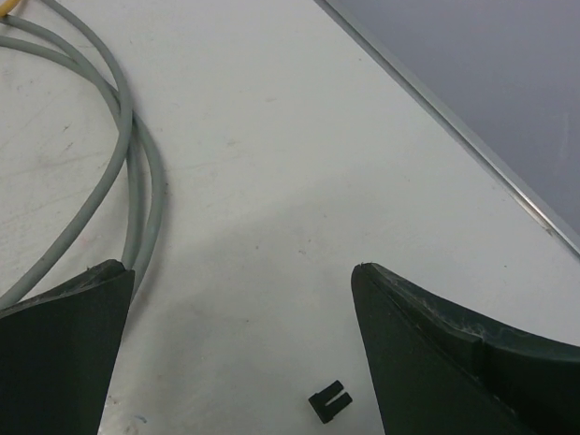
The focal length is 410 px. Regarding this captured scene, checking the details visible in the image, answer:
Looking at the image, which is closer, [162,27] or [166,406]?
[166,406]

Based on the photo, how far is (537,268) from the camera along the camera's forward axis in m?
0.230

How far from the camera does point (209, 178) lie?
23.1 cm

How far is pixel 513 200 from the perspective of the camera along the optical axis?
252 mm

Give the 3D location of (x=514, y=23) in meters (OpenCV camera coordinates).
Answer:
(0.136, -0.118, 0.260)

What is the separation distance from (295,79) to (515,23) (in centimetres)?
13.8

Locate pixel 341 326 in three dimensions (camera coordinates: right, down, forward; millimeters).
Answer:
(24, 52, 198)

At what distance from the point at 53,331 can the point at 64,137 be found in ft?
0.609

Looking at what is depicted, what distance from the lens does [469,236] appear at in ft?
0.769

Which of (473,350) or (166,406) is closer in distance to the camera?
(473,350)

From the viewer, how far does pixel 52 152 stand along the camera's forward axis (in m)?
0.226

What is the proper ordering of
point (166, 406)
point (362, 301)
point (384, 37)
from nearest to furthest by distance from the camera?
1. point (362, 301)
2. point (166, 406)
3. point (384, 37)

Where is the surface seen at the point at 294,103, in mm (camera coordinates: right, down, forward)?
(2, -75, 270)

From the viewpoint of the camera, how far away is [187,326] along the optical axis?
187 mm

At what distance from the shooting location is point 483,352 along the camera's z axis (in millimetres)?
74

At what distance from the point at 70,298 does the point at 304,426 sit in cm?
12.0

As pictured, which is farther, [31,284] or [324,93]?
[324,93]

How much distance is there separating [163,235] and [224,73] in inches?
5.14

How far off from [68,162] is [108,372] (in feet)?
0.491

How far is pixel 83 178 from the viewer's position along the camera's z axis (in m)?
0.220

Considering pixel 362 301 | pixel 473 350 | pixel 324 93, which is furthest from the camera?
pixel 324 93

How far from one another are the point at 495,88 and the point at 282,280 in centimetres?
20.2

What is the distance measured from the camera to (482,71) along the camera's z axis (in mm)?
290
